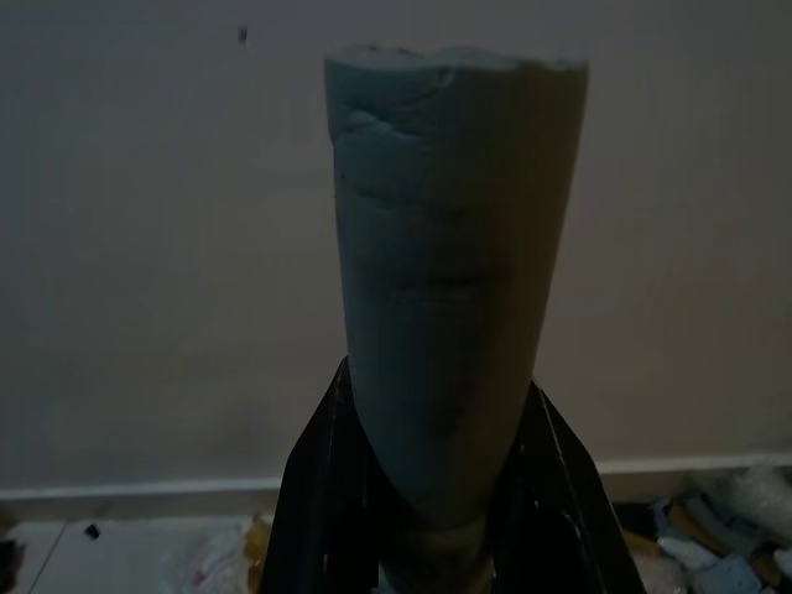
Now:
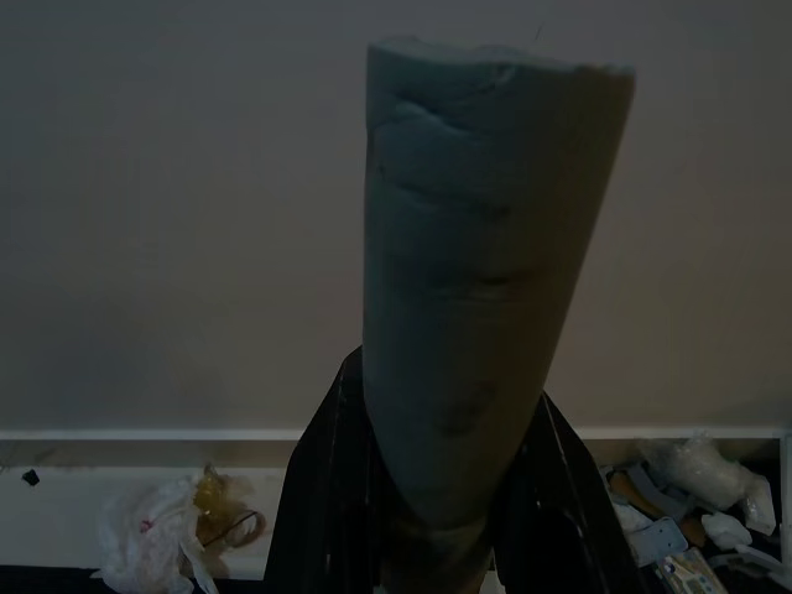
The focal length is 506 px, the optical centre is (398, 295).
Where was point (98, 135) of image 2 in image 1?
[148, 206]
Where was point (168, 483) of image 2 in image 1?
[220, 533]
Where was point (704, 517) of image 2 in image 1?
[777, 553]
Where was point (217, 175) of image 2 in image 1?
[254, 233]
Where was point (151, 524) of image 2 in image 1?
[204, 575]
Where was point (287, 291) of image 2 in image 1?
[325, 337]
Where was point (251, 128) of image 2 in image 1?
[283, 187]
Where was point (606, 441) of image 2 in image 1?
[660, 473]
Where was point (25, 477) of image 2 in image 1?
[86, 531]
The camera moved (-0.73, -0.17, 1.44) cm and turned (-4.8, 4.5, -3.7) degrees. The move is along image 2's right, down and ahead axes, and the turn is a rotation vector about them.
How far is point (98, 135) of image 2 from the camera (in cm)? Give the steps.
Same point in image 1: (148, 206)
Lens distortion: small
With the camera's turn undone = (148, 206) rotated by (4.8, -4.5, 3.7) degrees = (99, 138)
Shift in y = 138 − 135 = 3 px, too small to triangulate
Depth by eye ≈ 38.2 cm
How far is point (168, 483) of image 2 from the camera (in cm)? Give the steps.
Same point in image 1: (220, 533)
Lens distortion: small
With the camera's turn undone = (220, 533) rotated by (4.8, -4.5, 3.7) degrees = (167, 477)
Shift in y = 477 − 483 = -6 px, too small to triangulate
Depth by eye ≈ 66.4 cm
